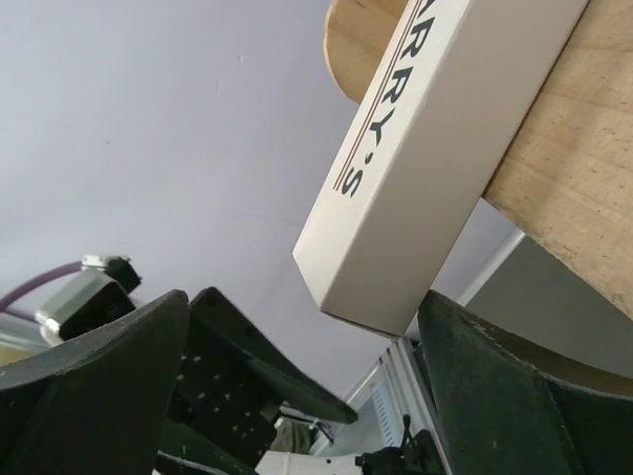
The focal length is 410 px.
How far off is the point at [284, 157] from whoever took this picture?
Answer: 25.4 inches
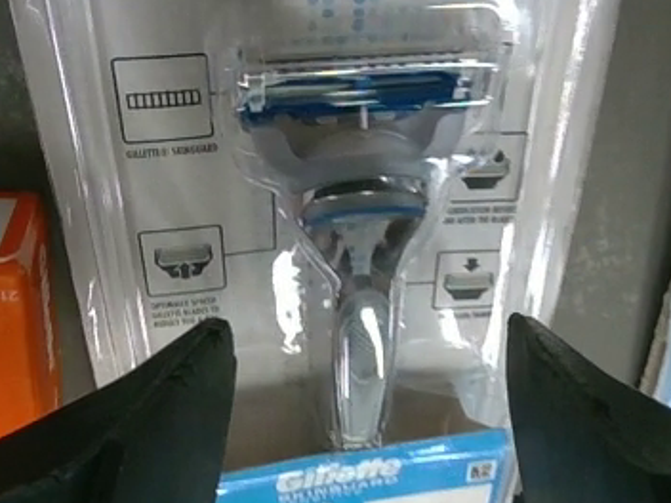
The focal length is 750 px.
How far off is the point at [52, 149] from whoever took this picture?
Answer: 5.2 inches
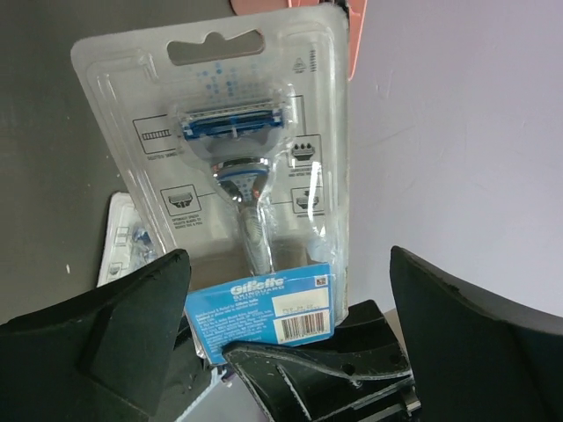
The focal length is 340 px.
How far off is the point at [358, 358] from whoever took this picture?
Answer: 9.0 inches
